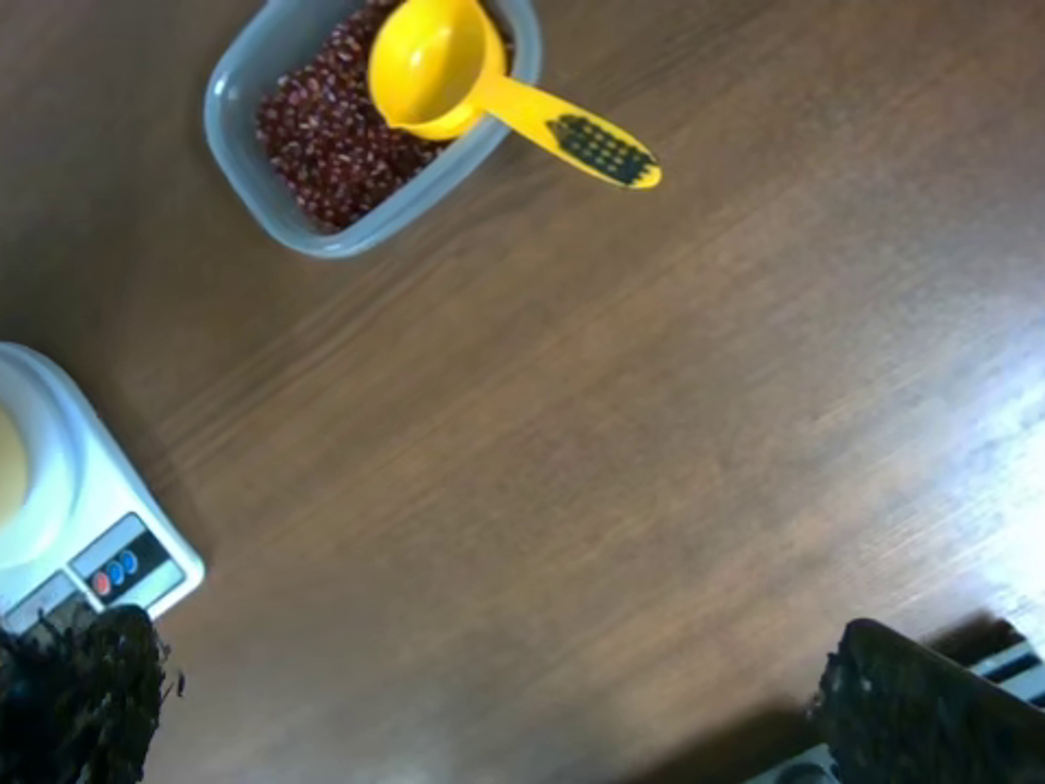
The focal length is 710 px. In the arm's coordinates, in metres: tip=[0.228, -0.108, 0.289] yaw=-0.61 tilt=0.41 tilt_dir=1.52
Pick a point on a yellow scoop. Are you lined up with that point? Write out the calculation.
Yellow scoop: at (436, 75)
Going straight down, the gripper lands at: (627, 410)
Offset right in the picture ~ -0.089 m
Offset up in the picture ~ 0.164 m
Picture right, in the arm's axes = (cos(yaw), sin(yaw)) = (cos(-0.61), sin(-0.61)) = (0.820, -0.573)
Picture up, in the arm's axes = (-sin(yaw), cos(yaw)) = (0.573, 0.820)
Move = offset right * picture right + offset up * picture up = -0.089 * (0.820, -0.573) + 0.164 * (0.573, 0.820) = (0.021, 0.185) m
Goal = tip + move = (0.228, -0.108) + (0.021, 0.185) = (0.249, 0.077) m
Length of the move = sqrt(0.021**2 + 0.185**2) = 0.186 m
Lined up (within 0.02 m)? 0.186 >= 0.02, so no
